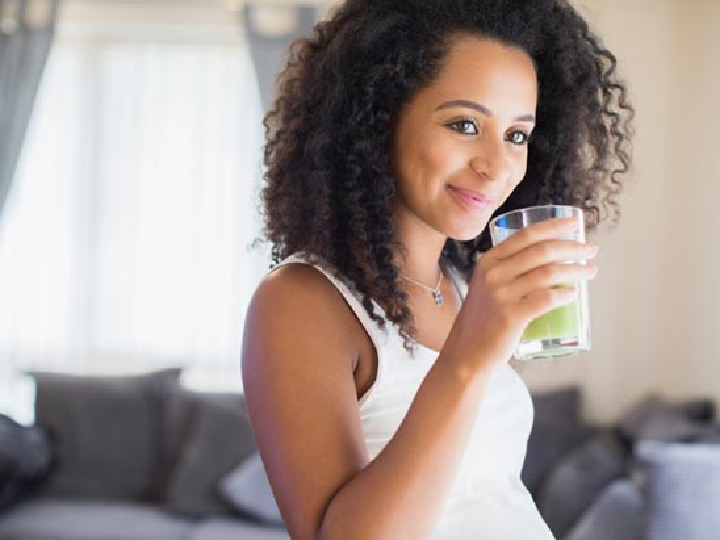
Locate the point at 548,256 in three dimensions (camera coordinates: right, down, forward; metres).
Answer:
(0.18, -0.01, 1.04)

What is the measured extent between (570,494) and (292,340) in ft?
9.91

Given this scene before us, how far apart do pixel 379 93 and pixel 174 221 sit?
3.93 meters

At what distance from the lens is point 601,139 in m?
1.62

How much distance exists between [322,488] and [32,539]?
3237 millimetres

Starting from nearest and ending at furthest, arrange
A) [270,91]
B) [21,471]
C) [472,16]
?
[472,16] < [21,471] < [270,91]

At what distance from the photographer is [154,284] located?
5.16m

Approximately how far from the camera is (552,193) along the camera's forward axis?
1.61 metres

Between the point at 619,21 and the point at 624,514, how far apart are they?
2389mm

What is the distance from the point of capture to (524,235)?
1051 millimetres

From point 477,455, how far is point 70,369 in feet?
13.2

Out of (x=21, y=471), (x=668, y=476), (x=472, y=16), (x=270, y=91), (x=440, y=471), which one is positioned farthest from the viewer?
(x=270, y=91)

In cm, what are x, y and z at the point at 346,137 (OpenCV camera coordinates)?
(-2, -17, 135)

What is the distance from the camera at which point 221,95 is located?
517 centimetres

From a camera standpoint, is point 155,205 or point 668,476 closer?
point 668,476

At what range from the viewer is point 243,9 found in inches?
197

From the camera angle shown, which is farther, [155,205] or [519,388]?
[155,205]

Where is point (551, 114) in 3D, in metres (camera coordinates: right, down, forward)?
(0.28, -0.22, 1.56)

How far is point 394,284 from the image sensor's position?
1.32 meters

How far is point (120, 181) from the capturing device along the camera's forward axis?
516cm

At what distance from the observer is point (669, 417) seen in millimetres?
4105

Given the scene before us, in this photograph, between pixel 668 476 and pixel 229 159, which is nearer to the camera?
pixel 668 476

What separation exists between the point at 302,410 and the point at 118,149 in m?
4.26
